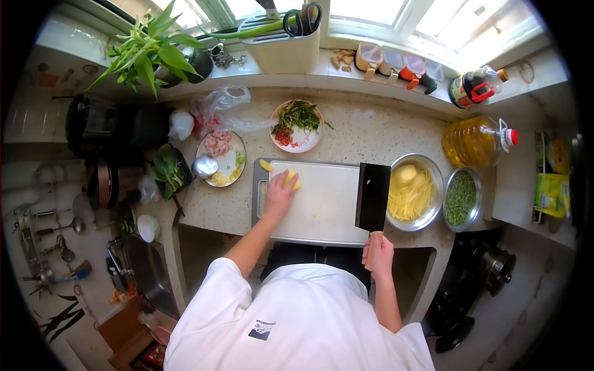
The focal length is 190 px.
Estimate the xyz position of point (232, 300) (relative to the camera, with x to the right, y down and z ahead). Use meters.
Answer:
(-0.106, 0.215, 0.284)

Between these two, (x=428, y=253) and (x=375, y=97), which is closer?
(x=375, y=97)

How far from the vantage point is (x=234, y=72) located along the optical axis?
509 mm

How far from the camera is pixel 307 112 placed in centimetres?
61.0

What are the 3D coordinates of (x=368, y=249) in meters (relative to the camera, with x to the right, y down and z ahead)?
(0.206, 0.183, 0.464)

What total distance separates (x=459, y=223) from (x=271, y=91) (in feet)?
2.970

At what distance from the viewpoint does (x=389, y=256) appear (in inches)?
16.40

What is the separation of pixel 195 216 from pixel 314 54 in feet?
2.363

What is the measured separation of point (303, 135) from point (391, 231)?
0.478m

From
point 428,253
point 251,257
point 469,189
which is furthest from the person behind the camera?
point 428,253

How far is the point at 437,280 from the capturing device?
609mm

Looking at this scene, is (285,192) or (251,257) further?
(285,192)

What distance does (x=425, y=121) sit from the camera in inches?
22.65

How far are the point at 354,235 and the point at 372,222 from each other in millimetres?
192

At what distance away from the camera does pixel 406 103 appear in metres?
0.551

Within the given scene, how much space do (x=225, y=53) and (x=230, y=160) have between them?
0.372 m

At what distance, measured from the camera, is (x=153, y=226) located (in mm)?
681

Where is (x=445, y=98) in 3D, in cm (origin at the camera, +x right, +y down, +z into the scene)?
(51.6, -27.9, 43.6)

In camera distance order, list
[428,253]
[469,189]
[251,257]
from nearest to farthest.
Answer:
1. [251,257]
2. [469,189]
3. [428,253]

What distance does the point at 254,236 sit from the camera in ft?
1.649

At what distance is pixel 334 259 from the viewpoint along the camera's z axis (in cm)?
62.1

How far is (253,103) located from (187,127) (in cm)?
25.8

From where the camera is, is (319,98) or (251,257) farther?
(319,98)
